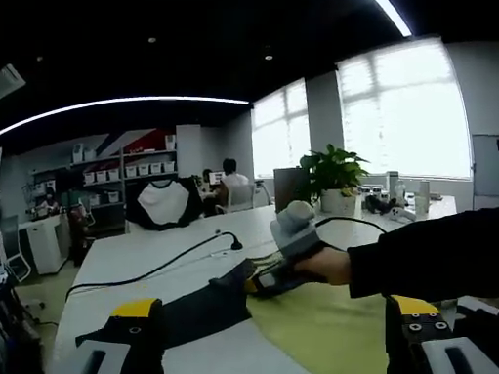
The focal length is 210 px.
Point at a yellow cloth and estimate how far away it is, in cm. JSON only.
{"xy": [329, 331], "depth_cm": 24.9}
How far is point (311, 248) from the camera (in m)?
0.31
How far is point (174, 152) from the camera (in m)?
4.61
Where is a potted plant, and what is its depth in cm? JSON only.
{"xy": [335, 172], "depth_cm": 103.8}
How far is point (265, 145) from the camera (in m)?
4.20
